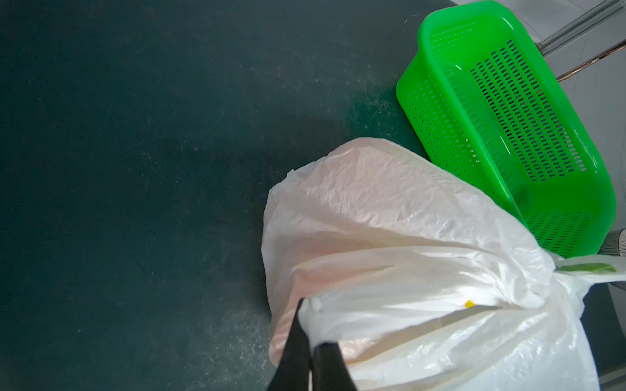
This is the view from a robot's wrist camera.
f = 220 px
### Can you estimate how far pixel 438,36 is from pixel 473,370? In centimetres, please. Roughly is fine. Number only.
38

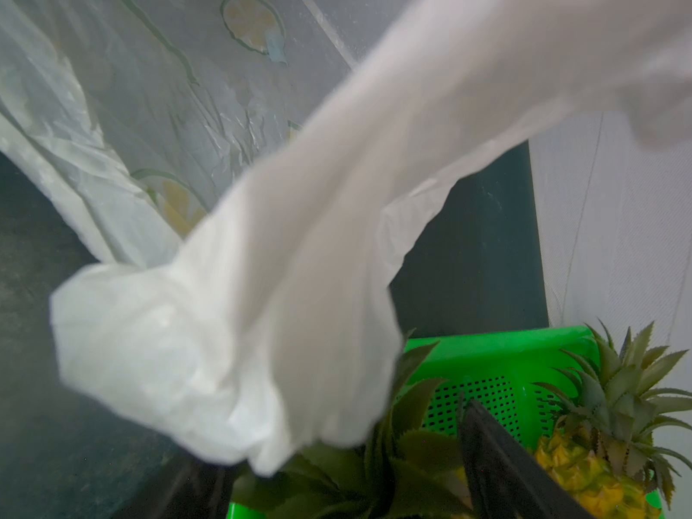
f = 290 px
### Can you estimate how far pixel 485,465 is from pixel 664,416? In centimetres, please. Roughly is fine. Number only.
26

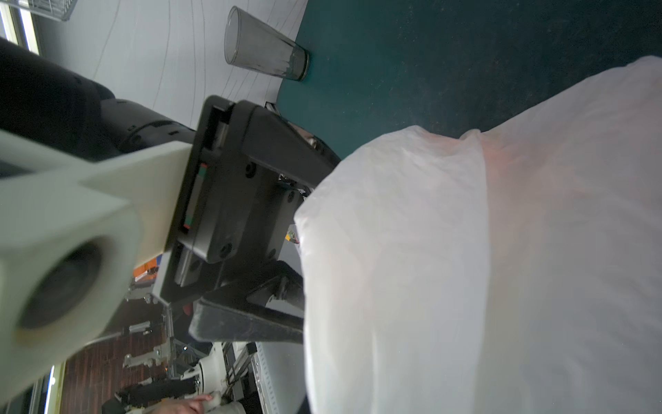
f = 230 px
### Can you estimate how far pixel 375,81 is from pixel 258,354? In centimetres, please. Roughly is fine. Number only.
74

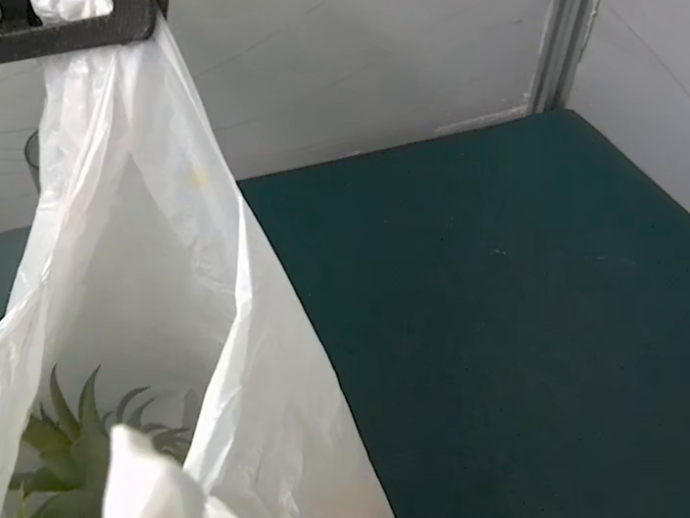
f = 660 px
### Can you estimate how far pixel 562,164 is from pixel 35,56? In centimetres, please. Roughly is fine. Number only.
74

